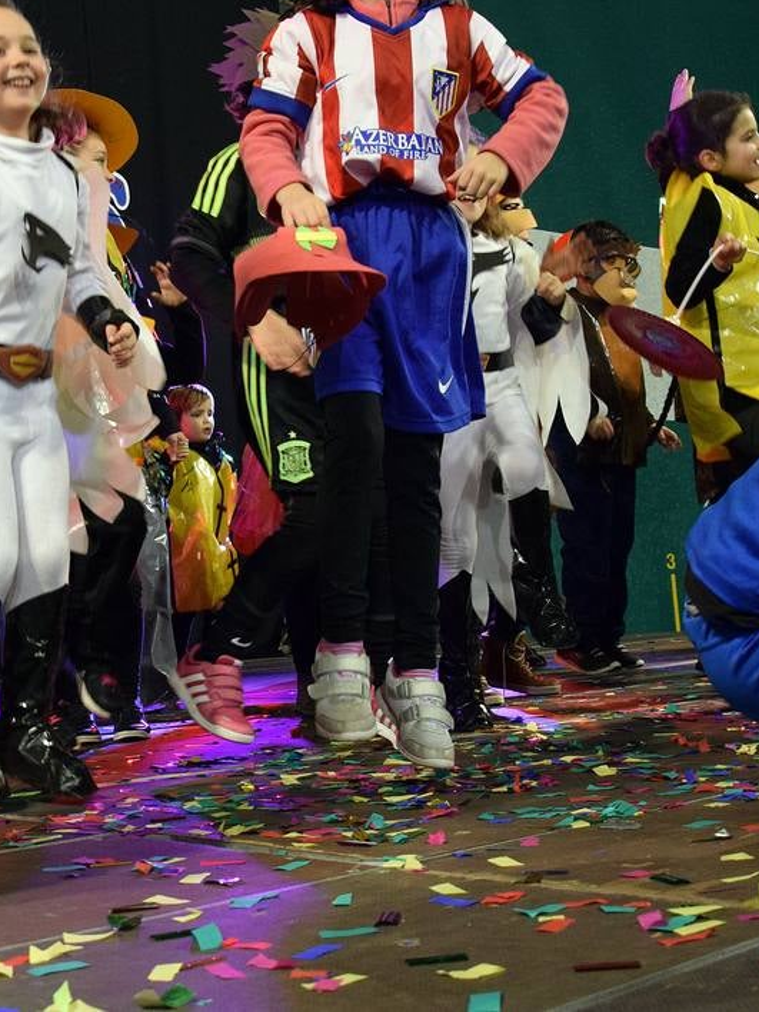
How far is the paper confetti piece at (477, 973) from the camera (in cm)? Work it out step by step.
Endpoints: (450, 978), (503, 966)
Real size ≈ 4.4 cm
Apparent size = √((503 - 450)² + (978 - 966)²) = 54 px
Focal length ≈ 1610 px
Depth = focal length × real size / apparent size = 1610 × 4.4 / 54 = 131.2 cm
